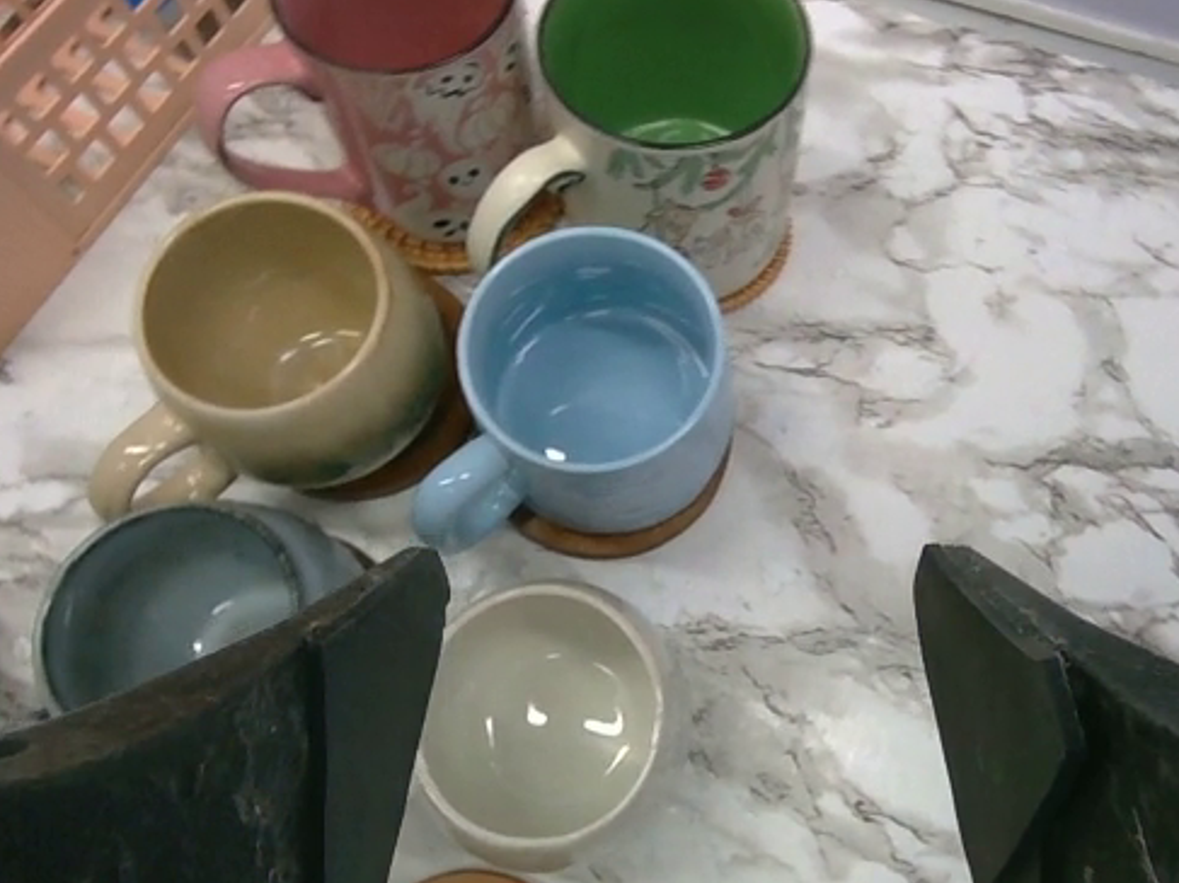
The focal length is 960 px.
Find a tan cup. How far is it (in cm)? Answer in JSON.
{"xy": [291, 342], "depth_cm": 39.3}
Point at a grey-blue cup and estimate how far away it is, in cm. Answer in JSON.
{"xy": [163, 586], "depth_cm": 33.6}
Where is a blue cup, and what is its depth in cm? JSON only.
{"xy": [591, 361], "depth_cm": 40.8}
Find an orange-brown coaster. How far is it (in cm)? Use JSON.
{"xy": [599, 547], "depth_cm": 39.2}
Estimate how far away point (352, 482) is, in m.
0.392
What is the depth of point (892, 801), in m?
0.375
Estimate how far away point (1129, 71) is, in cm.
50.9
